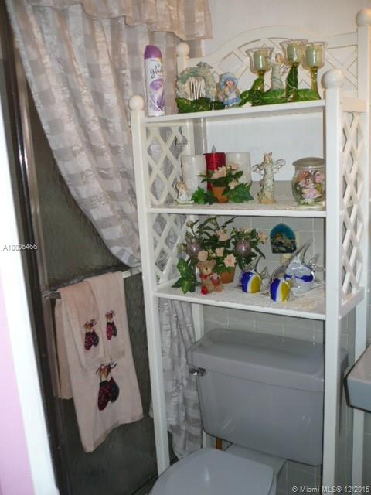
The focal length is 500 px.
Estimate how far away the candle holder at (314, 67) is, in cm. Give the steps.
Opposite edges: (320, 41), (318, 98)
Real size ≈ 15.2 cm
Size in pixels = √((320 - 318)² + (98 - 41)²) = 57 px
Distance = focal length · real size / size in pixels = 500 · 15.2 / 57 = 133.3 cm
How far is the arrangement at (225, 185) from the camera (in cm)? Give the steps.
Opposite edges: (191, 196), (251, 194)
Real size ≈ 18.7 cm
Size in pixels = √((251 - 191)² + (196 - 194)²) = 60 px
Distance = focal length · real size / size in pixels = 500 · 18.7 / 60 = 155.8 cm
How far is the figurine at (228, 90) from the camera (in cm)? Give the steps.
Opposite edges: (225, 73), (231, 107)
Real size ≈ 9.8 cm
Size in pixels = √((231 - 225)² + (107 - 73)²) = 35 px
Distance = focal length · real size / size in pixels = 500 · 9.8 / 35 = 140.0 cm
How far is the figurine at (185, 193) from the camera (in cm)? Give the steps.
Opposite edges: (180, 180), (185, 204)
Real size ≈ 7.8 cm
Size in pixels = √((185 - 180)² + (204 - 180)²) = 25 px
Distance = focal length · real size / size in pixels = 500 · 7.8 / 25 = 156.0 cm
